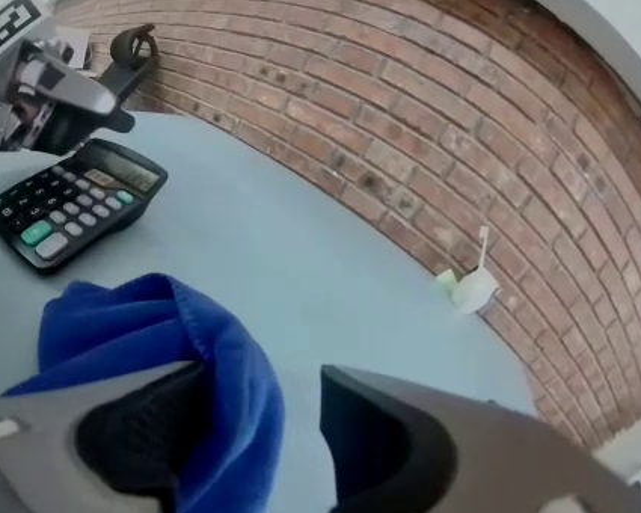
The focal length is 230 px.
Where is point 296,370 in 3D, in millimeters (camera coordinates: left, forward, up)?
(18, 192, -102)

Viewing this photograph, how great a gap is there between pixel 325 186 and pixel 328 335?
0.434m

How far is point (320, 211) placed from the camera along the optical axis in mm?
482

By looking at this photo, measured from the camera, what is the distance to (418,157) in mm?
499

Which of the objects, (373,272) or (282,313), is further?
(373,272)

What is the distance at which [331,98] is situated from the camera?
0.505 meters

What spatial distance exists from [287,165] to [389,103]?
0.299 metres

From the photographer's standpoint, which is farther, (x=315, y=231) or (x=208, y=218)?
(x=315, y=231)

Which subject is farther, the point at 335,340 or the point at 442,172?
the point at 442,172

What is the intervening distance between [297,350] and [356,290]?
153mm

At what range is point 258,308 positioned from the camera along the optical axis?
218mm

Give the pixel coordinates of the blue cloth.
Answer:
(230, 394)

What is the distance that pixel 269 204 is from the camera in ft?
1.278

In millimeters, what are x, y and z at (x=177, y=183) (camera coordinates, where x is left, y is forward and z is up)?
(214, 293, 115)

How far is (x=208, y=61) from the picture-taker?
54.3cm

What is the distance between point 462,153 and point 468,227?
163 millimetres

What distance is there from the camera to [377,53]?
1.433 ft

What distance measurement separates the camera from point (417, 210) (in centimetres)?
53.8
